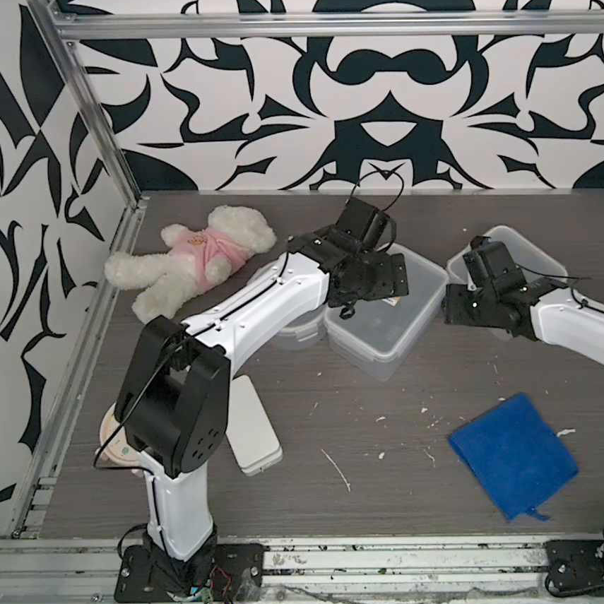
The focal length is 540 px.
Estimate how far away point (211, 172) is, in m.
1.223
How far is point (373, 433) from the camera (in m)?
0.889
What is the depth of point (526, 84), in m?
1.071
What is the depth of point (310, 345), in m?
0.962
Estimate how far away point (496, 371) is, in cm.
95.3
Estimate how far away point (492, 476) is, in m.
0.831
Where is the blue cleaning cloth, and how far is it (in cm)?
(517, 455), 85.1 cm
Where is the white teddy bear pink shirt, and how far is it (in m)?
(186, 261), 1.000 m
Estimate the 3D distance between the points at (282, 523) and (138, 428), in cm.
39.7
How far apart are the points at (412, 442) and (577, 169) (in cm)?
73.1
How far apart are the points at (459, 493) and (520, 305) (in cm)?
34.1
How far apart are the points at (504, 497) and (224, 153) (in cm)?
86.6
